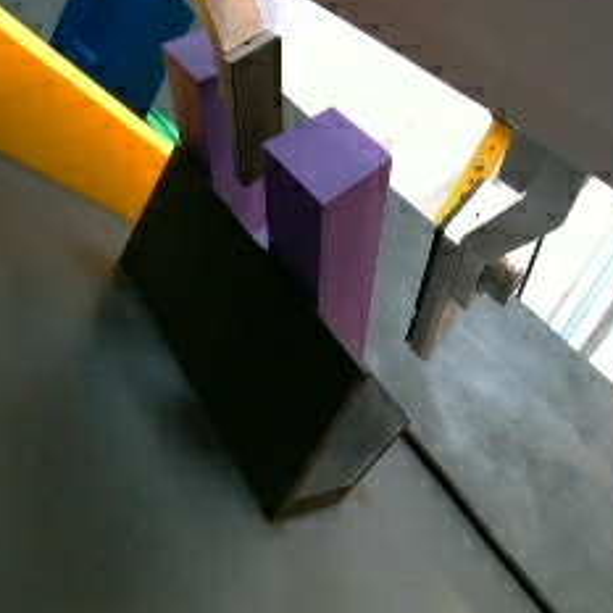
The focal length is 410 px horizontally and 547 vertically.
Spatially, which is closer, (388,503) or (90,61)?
(388,503)

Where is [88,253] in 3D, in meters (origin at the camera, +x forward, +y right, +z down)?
(0.174, -0.092, -0.017)

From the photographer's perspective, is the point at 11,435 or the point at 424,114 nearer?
the point at 11,435

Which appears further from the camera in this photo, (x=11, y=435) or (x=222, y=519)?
(x=222, y=519)

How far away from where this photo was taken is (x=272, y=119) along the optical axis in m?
0.15

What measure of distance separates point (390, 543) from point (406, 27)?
164mm

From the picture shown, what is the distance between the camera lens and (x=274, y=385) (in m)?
0.14

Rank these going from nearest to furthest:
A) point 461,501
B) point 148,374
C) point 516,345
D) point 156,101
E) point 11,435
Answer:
point 11,435 → point 148,374 → point 461,501 → point 516,345 → point 156,101

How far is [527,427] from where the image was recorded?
0.35m

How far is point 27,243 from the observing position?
0.15 meters

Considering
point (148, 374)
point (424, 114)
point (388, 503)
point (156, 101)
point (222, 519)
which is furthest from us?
point (424, 114)

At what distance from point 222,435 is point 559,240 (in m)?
0.51

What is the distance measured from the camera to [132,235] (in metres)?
0.19

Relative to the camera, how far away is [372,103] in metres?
0.67

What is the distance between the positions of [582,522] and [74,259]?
366 millimetres

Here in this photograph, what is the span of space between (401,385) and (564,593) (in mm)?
162

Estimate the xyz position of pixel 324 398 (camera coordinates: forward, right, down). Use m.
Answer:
(0.130, 0.006, 0.022)

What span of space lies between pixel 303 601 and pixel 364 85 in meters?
0.66

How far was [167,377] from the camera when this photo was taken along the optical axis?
150 millimetres

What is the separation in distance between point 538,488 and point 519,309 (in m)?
0.16

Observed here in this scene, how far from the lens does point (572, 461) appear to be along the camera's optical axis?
13.34 inches

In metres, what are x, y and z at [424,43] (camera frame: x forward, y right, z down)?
(0.072, 0.021, -0.035)

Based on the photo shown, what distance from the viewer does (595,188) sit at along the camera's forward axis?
1.650 feet
